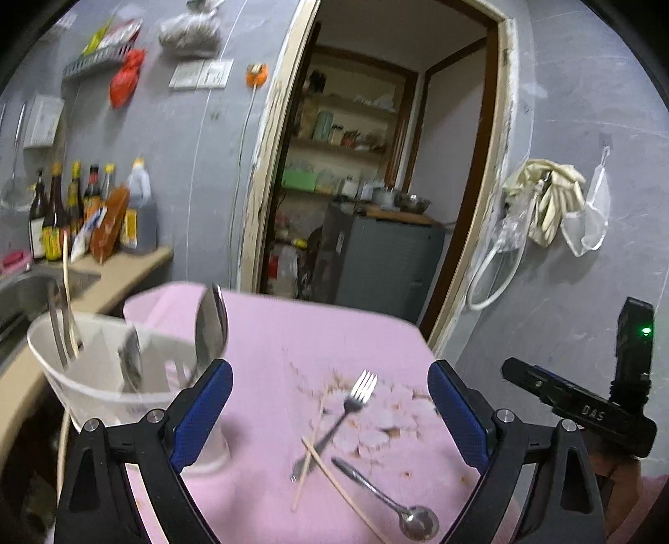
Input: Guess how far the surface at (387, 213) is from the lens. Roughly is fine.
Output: about 1.10 meters
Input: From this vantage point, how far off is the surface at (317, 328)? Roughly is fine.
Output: about 0.43 meters
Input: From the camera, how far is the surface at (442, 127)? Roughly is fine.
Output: about 1.22 meters
